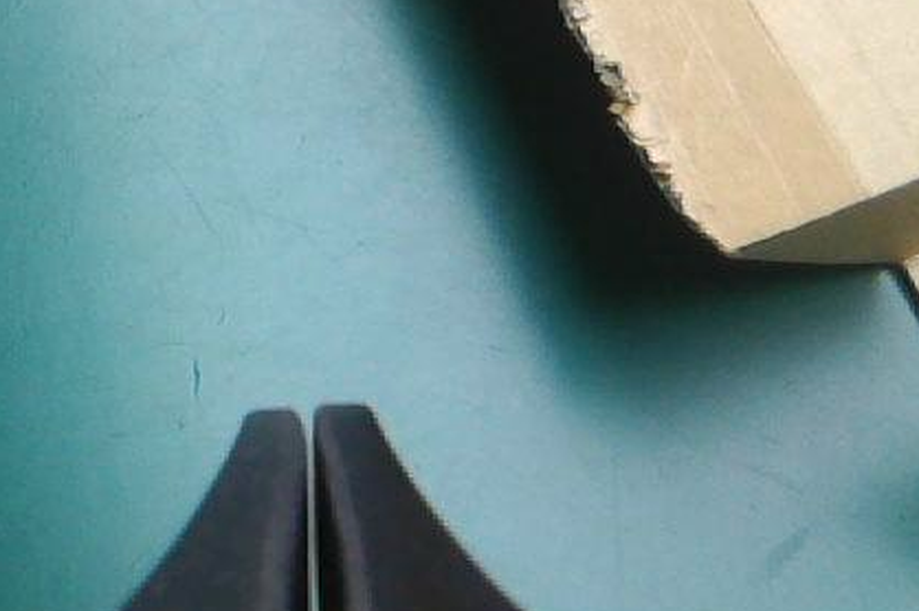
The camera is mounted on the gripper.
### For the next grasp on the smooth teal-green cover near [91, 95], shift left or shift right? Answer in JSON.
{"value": "left"}

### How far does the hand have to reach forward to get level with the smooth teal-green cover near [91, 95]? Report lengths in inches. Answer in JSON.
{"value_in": 7.2}

